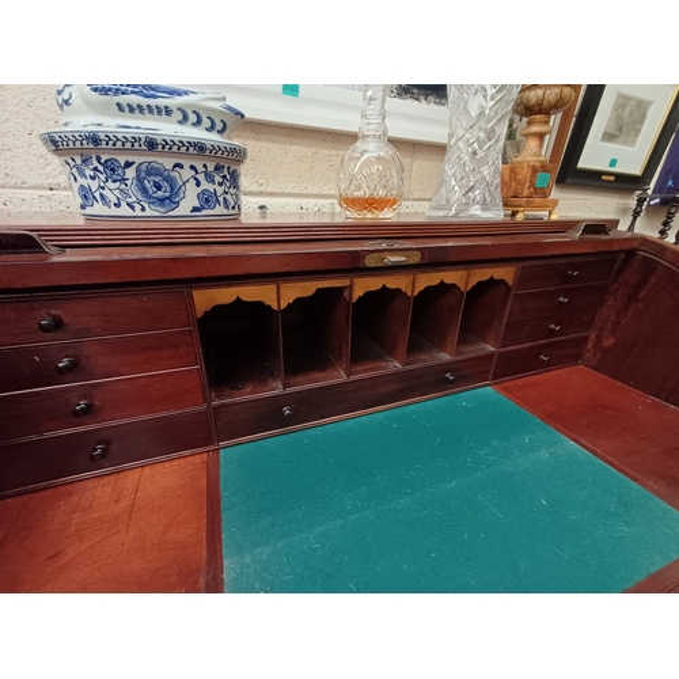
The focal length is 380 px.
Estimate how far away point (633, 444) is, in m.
0.635
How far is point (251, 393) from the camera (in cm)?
60.5
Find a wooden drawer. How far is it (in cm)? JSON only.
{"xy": [345, 397], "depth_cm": 66.2}
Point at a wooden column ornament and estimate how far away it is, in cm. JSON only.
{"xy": [531, 159], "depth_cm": 78.4}
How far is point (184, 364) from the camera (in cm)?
53.4
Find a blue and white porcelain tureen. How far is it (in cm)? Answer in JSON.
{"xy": [148, 152], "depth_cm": 47.3}
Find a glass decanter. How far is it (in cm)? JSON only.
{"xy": [371, 164], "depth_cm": 69.2}
